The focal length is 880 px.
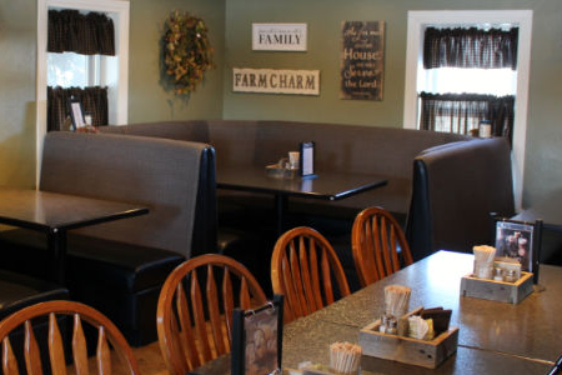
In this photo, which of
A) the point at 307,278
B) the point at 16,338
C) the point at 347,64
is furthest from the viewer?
the point at 347,64

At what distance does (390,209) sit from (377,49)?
1.59 m

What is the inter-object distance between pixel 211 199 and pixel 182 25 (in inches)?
93.6

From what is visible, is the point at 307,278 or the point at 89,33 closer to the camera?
the point at 307,278

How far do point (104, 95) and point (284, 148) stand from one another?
1.49 m

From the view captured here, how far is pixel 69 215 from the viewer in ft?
12.6

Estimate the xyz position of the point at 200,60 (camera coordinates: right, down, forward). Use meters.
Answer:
(-0.62, -0.98, 6.78)

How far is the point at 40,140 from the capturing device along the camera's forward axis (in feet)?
17.8

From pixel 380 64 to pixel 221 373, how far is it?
503cm

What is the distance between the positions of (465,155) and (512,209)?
3.47 feet

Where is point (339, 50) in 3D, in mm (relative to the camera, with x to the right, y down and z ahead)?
(449, -1065, 6916)

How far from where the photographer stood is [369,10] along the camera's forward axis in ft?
22.2

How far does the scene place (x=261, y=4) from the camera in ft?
23.4

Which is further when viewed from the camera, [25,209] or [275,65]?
[275,65]

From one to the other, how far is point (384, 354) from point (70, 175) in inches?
129

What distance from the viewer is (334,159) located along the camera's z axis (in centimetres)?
658

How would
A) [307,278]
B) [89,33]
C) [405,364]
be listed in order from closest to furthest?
[405,364], [307,278], [89,33]

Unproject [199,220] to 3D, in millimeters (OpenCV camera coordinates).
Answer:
(-423, 171, 4527)

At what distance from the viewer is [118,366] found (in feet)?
13.0

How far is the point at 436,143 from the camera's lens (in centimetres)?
623

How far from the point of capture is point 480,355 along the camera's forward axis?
2.17 meters

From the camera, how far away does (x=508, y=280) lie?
8.86 ft
